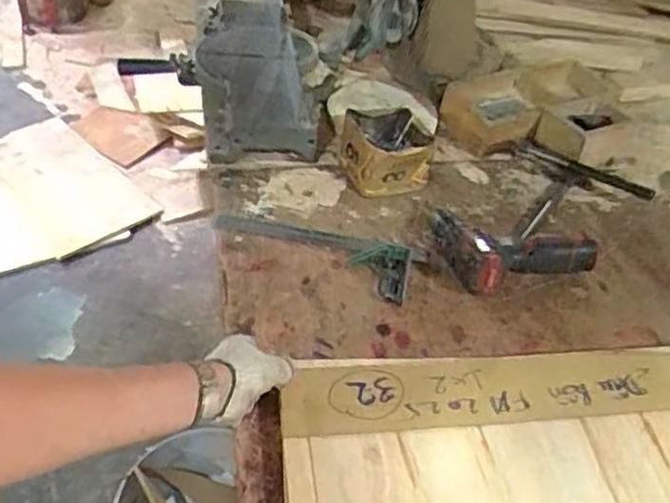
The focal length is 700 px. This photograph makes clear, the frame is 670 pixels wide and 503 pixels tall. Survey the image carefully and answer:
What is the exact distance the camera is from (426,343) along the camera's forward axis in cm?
81.1

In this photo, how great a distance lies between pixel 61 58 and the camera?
2514 millimetres

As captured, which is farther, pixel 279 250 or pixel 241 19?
pixel 241 19

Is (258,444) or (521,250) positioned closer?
(258,444)

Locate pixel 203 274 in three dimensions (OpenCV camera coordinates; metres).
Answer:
(-0.341, 0.059, 1.809)

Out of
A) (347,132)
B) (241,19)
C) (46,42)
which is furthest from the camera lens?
(46,42)

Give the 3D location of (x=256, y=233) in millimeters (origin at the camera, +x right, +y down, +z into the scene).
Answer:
(-103, -24, 922)

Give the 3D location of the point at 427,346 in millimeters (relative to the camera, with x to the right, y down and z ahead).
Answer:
(107, 110, 808)

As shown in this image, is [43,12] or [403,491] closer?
[403,491]

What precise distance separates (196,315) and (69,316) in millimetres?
305

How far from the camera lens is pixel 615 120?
39.96 inches

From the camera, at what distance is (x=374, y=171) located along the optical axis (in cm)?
98.2

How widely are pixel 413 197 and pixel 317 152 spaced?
17.0 cm

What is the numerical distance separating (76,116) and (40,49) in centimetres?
46.3

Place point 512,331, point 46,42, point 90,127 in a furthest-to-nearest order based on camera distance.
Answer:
point 46,42 → point 90,127 → point 512,331

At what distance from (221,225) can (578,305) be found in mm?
472

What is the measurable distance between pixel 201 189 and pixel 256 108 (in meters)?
0.906

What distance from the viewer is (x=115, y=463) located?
4.741 feet

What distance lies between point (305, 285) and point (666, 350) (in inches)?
16.69

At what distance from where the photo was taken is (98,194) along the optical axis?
1.977 metres

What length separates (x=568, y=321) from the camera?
84.3 centimetres

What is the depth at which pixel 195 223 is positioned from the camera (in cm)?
189.1

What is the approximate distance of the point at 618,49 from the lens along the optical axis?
120.1 cm
